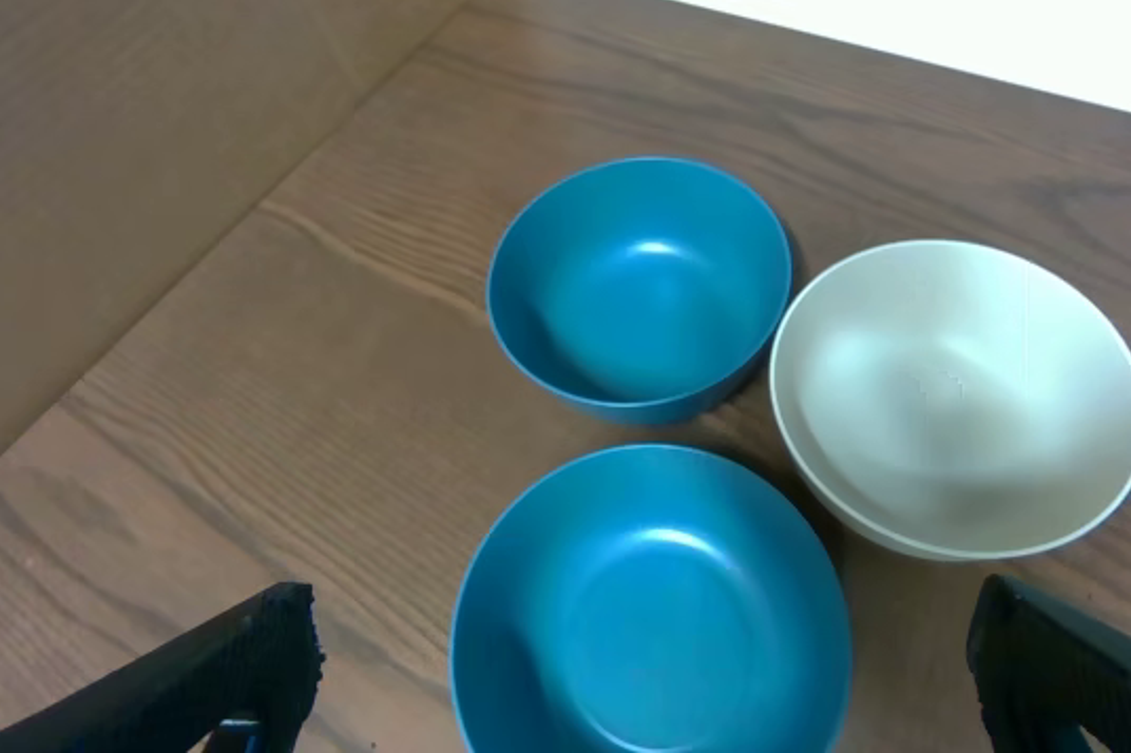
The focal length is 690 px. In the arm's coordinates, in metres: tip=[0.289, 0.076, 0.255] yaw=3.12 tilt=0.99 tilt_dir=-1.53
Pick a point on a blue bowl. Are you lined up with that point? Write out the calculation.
Blue bowl: at (650, 629)
Going straight down, the gripper lands at: (680, 726)
Offset right in the image ≈ -0.014 m
Offset up in the image ≈ 0.044 m
Image right, in the arm's axes = (cos(yaw), sin(yaw)) = (cos(3.12), sin(3.12)) = (-1.000, 0.022)
Image up, in the arm's axes = (-sin(yaw), cos(yaw)) = (-0.022, -1.000)
Move = offset right × image right + offset up × image up = -0.014 × (-1.000, 0.022) + 0.044 × (-0.022, -1.000) = (0.013, -0.044) m
Target = tip + move = (0.289, 0.076) + (0.013, -0.044) = (0.302, 0.032) m
Distance to move = √(0.013² + (-0.044)²) = 0.046 m
Lined up (within 0.02 m)? 0.046 ≥ 0.02, so no
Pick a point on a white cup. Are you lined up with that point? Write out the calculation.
White cup: at (959, 397)
Going straight down, the gripper lands at: (680, 726)
Offset right in the image ≈ 0.161 m
Offset up in the image ≈ 0.166 m
Image right, in the arm's axes = (cos(yaw), sin(yaw)) = (cos(3.12), sin(3.12)) = (-1.000, 0.022)
Image up, in the arm's axes = (-sin(yaw), cos(yaw)) = (-0.022, -1.000)
Move = offset right × image right + offset up × image up = 0.161 × (-1.000, 0.022) + 0.166 × (-0.022, -1.000) = (-0.165, -0.162) m
Target = tip + move = (0.289, 0.076) + (-0.165, -0.162) = (0.124, -0.086) m
Distance to move = √((-0.165)² + (-0.162)²) = 0.231 m
Lined up (within 0.02 m)? 0.231 ≥ 0.02, so no
